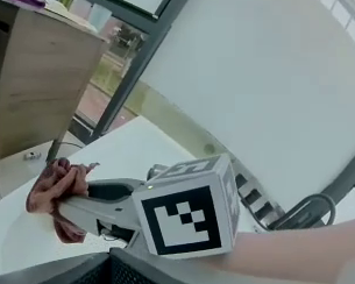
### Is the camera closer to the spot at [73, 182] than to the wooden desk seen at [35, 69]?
yep

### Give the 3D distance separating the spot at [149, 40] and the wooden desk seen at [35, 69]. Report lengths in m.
My estimate is 0.728 m.

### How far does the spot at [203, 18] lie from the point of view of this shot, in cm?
It's 98.0 cm away.

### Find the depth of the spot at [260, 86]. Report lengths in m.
The camera is 1.070 m from the spot at [260, 86].

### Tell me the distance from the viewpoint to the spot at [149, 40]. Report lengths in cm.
96.5 cm, roughly.

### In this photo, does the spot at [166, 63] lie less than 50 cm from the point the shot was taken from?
nope

